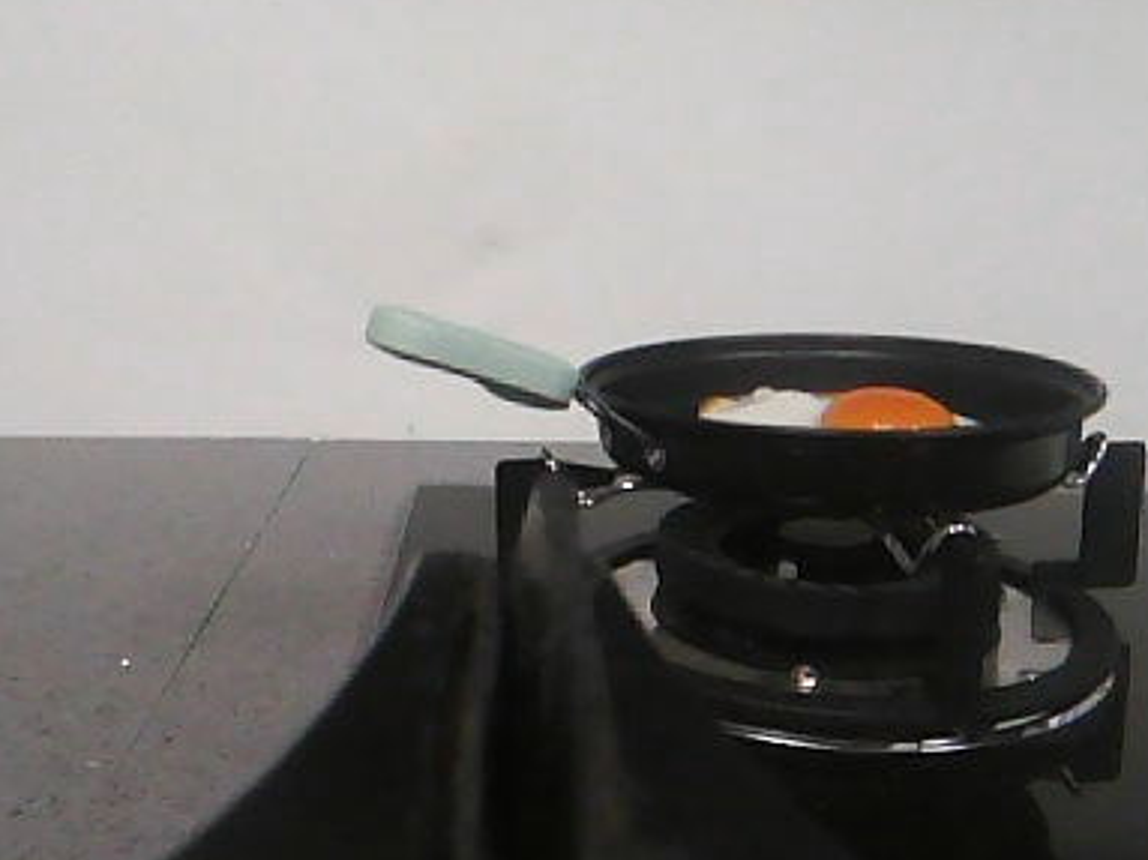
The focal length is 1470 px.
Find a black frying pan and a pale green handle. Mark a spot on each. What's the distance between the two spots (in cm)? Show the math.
Black frying pan: at (918, 465), depth ≈ 39.7 cm
Pale green handle: at (532, 376), depth ≈ 41.3 cm
Offset in the image plane ≈ 10.7 cm
Depth offset = 41.3 - 39.7 = 1.6 cm
Straight-line distance = √(offset in the image plane² + depth offset²) = √(10.7² + 1.6²) = 10.8 cm
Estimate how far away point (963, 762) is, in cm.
39.7
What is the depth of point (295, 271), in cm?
74.5
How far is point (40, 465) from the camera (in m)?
0.715
